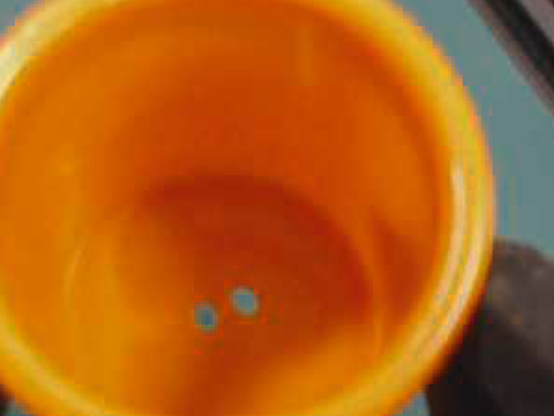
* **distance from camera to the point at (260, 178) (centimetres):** 16.9
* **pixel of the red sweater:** no red sweater visible
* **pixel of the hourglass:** can't see any hourglass
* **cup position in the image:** (215, 208)
